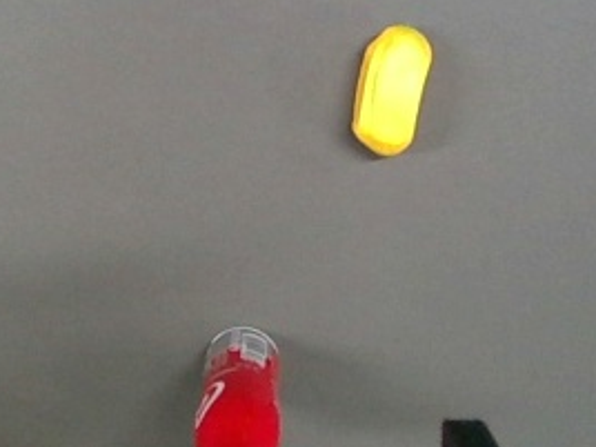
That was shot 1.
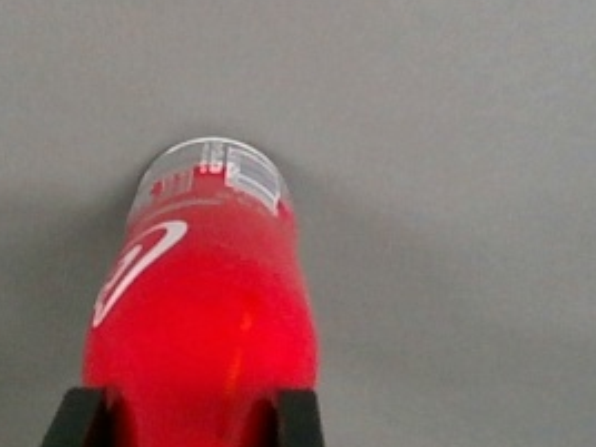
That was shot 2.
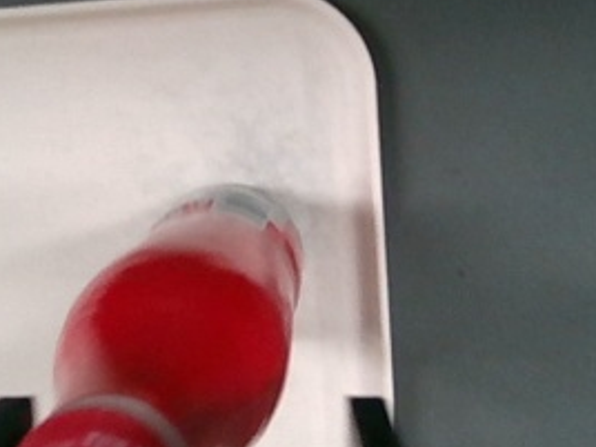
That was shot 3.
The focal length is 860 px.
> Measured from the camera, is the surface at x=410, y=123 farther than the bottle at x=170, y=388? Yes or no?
Yes
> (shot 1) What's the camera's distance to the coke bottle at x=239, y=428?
Looks like 20.3 inches.
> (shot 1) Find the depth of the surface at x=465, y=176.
Close to 23.6 inches.
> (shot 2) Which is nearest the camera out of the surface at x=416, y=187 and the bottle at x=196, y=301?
The bottle at x=196, y=301, it seems.
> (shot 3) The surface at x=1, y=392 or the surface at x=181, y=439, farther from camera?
The surface at x=1, y=392 is farther.
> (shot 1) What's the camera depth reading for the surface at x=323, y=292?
Maybe 24.2 inches.
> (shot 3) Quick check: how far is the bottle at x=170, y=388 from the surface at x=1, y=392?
It's about 6.7 inches.
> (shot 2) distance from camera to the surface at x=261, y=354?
6.3 inches or so.
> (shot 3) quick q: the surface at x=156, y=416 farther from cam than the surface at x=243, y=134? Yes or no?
No
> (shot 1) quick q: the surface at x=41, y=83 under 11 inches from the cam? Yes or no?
No
